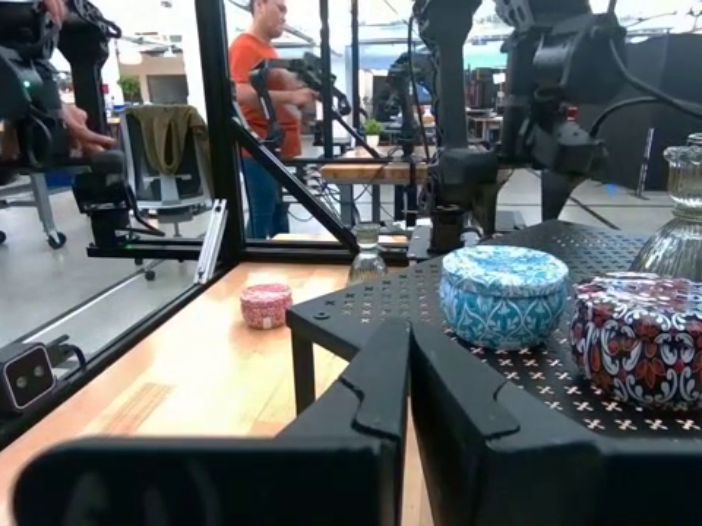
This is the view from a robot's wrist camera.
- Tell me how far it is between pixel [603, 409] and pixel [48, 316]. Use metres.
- Measured in 3D, the distance from pixel [603, 409] to pixel [48, 316] is 2.858 m.
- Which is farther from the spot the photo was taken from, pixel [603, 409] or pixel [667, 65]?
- Ranking pixel [603, 409] and pixel [667, 65] by depth, the farther comes out as pixel [667, 65].
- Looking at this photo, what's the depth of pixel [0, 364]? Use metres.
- The distance from the camera to pixel [0, 364] is 0.391 m.
